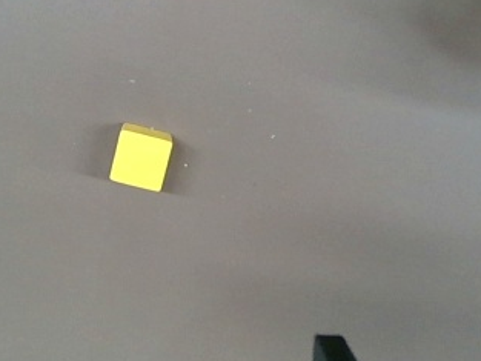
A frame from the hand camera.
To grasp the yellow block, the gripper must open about 2 inches.
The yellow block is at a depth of 22 inches.
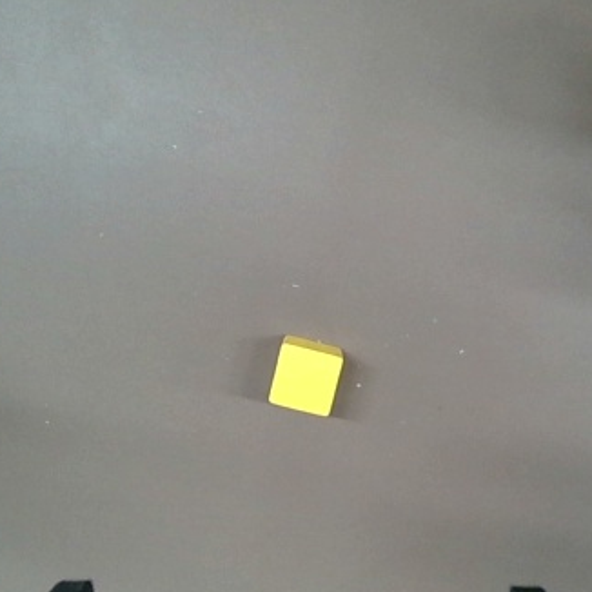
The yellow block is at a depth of 22 inches.
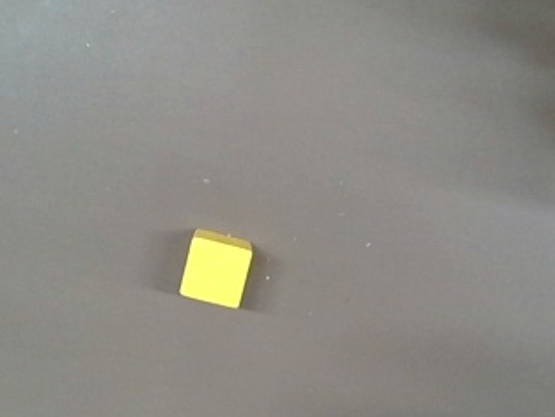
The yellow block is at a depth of 22 inches.
